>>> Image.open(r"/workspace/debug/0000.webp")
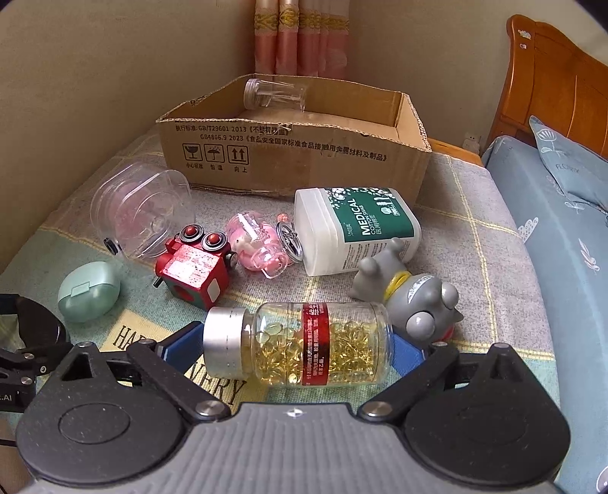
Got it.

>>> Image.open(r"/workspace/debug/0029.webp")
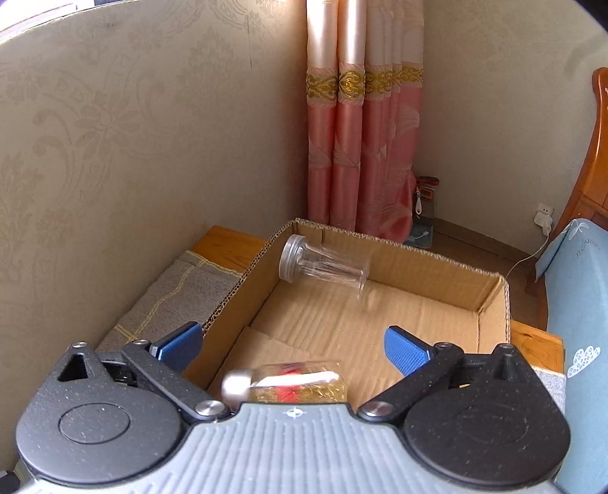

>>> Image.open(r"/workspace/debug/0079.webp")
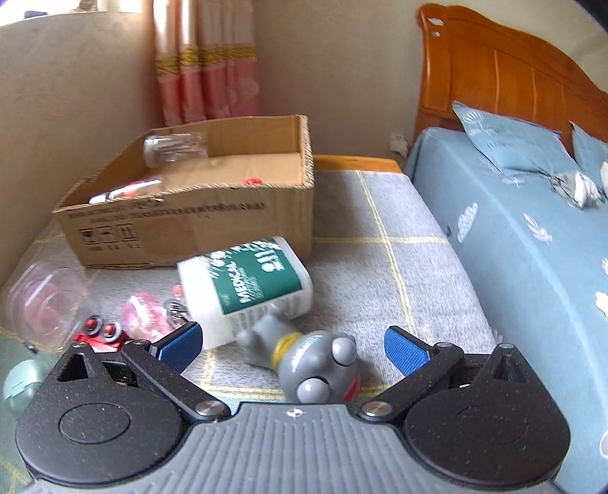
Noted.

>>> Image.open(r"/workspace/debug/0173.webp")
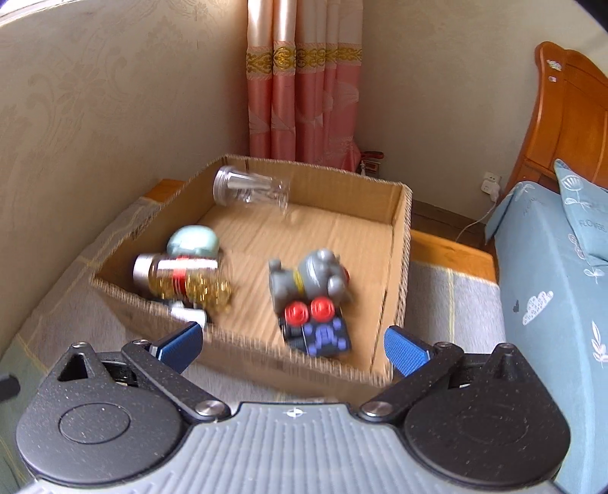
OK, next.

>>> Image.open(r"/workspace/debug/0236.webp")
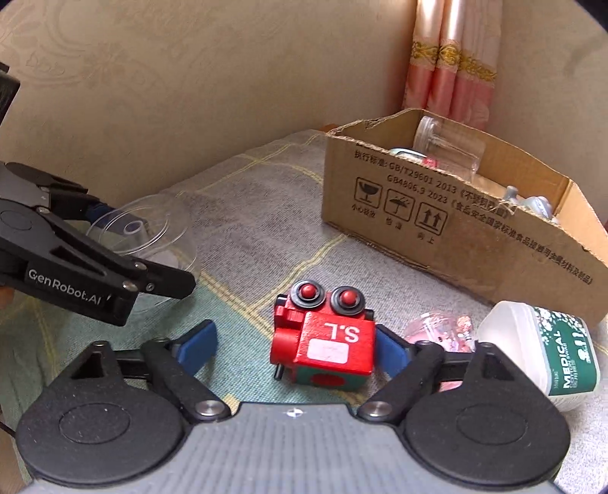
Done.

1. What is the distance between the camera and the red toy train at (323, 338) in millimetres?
113
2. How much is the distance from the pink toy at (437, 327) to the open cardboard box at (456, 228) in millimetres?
70
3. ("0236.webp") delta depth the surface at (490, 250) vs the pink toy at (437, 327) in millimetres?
21
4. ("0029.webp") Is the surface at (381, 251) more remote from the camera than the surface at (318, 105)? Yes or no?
no
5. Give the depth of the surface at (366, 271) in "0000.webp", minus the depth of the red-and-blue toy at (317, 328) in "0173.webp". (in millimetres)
-53
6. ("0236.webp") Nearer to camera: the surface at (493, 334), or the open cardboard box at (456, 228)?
surface at (493, 334)
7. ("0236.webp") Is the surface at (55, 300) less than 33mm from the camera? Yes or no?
no
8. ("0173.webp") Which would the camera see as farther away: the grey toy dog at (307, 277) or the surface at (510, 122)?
surface at (510, 122)
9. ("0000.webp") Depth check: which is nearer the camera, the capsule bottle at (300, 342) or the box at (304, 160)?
capsule bottle
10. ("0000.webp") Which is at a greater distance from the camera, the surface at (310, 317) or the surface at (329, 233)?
surface at (329, 233)
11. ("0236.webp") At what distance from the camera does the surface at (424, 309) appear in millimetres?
170
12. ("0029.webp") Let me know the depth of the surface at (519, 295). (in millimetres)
884
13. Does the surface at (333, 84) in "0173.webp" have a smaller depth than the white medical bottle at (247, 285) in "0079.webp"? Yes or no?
no
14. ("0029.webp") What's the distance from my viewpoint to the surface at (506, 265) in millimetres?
1022
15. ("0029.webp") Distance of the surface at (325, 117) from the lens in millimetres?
484
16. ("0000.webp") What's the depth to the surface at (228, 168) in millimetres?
250
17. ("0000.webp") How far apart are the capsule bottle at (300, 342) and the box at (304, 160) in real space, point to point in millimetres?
164
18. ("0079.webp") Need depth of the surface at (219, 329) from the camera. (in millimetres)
170
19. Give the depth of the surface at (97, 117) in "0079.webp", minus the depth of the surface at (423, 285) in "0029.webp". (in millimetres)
121
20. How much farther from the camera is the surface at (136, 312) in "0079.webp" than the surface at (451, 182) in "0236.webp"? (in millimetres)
31
